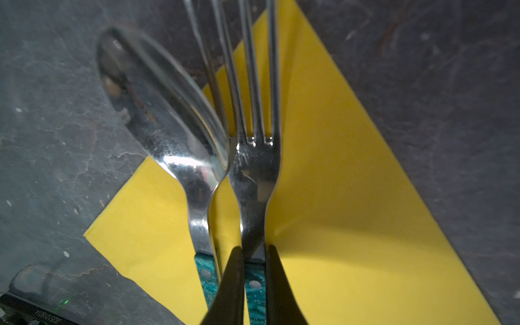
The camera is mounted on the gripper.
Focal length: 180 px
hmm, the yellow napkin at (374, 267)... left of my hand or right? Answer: The answer is right.
